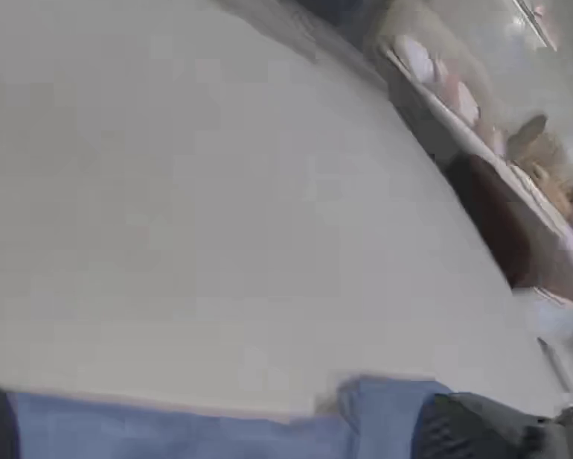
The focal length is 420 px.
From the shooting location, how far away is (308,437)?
239 millimetres

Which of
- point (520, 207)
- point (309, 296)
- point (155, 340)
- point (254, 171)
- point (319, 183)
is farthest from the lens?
point (520, 207)

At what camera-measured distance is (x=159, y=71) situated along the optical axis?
1.373 feet

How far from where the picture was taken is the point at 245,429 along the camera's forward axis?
215 mm

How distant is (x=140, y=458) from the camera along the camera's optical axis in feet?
0.552

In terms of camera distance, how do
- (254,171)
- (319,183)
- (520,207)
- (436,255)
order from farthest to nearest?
1. (520,207)
2. (436,255)
3. (319,183)
4. (254,171)

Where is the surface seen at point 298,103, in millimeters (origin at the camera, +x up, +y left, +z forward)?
(197, -22, 649)

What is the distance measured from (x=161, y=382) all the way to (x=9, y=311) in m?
0.087

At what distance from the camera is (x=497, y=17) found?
122.99 inches

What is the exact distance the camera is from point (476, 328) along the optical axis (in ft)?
1.862

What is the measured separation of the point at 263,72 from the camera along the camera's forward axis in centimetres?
63.5

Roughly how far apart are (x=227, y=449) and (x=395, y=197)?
1.764 ft

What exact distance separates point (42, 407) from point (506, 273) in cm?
182.3

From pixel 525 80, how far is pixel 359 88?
3588 mm

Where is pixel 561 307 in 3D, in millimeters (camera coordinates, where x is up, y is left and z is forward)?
(-419, -1451, 1931)

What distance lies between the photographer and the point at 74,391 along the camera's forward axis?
0.174 metres

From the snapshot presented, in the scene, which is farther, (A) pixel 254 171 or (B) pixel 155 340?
(A) pixel 254 171

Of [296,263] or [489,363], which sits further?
[489,363]

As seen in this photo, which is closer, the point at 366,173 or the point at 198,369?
the point at 198,369

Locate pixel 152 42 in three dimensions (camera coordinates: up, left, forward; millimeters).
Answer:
(225, 156, 455)

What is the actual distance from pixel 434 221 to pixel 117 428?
672 mm

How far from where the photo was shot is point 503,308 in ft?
2.394

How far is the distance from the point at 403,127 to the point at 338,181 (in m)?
0.677
